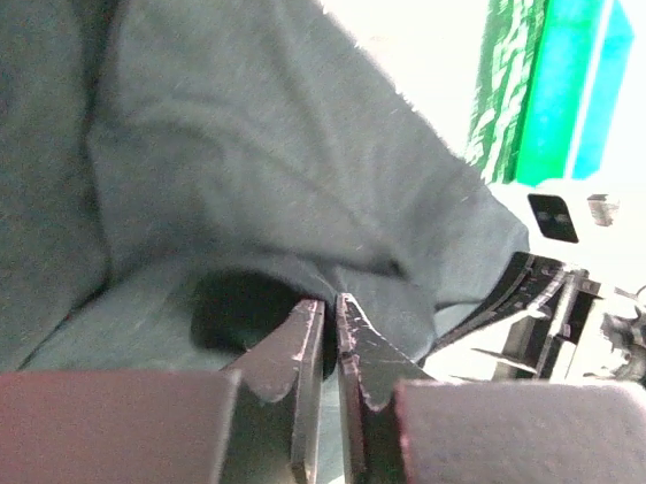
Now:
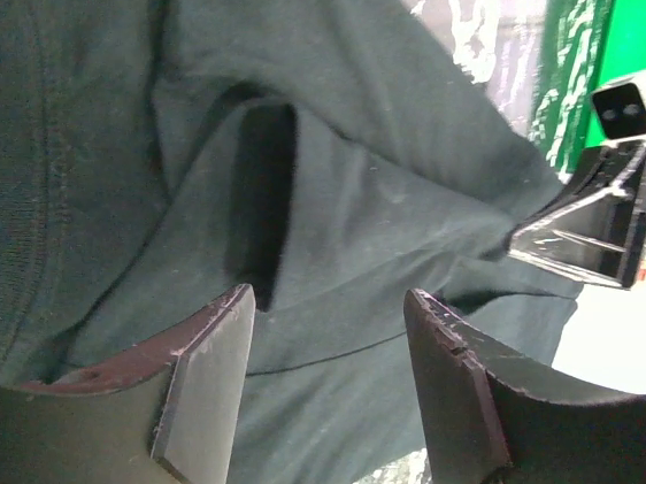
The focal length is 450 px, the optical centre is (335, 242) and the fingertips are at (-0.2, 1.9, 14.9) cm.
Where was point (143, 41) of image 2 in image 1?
[77, 87]
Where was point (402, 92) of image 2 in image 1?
[347, 124]
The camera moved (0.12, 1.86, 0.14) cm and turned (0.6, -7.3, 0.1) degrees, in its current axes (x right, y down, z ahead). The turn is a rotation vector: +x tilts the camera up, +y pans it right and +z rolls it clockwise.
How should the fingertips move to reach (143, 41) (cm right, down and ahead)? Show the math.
In image 1: (77, 87)
Lens distortion: small
Corrected for the turn = (77, 87) rotated by (-0.6, 7.3, -0.1) degrees = (149, 102)
Shift in y = 102 - 41 = 61 px
Pixels from centre = 102 - 242 = -140 px
Depth = (focal length × move down - pixels from centre × move ahead) / shift = (450 × 1.86 - (-140) × 0.14) / 61 = (837 - (-19.6)) / 61 = 856.6 / 61 = 14.0 cm
Right of the camera = (x - centre x) × depth / focal length = (143 - 335) × 14.0 / 450 = -6.0 cm
Down from the camera = (y - centre y) × depth / focal length = (41 - 242) × 14.0 / 450 = -6.3 cm
From the fingertips = (right, down, depth) - fingertips = (-6.0, -6.3, 14.0) - (-0.2, 1.9, 14.9) = (-5.8, -8.2, -0.9) cm
Between the fingers? no
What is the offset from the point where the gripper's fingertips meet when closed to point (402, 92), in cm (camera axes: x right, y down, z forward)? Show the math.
In image 1: (347, 124)
Lens distortion: small
Corrected for the turn = (347, 124) rotated by (-0.6, 7.3, -0.1) degrees = (405, 128)
Shift in y = 128 - 92 = 36 px
Pixels from centre = 128 - 242 = -114 px
Depth = (focal length × move down - pixels from centre × move ahead) / shift = (450 × 1.86 - (-114) × 0.14) / 36 = (837 - (-15.96)) / 36 = 852.96 / 36 = 23.7 cm
Right of the camera = (x - centre x) × depth / focal length = (402 - 335) × 23.7 / 450 = 3.5 cm
Down from the camera = (y - centre y) × depth / focal length = (92 - 242) × 23.7 / 450 = -7.9 cm
From the fingertips = (right, down, depth) - fingertips = (3.5, -7.9, 23.7) - (-0.2, 1.9, 14.9) = (3.7, -9.8, 8.8) cm
Between the fingers? no
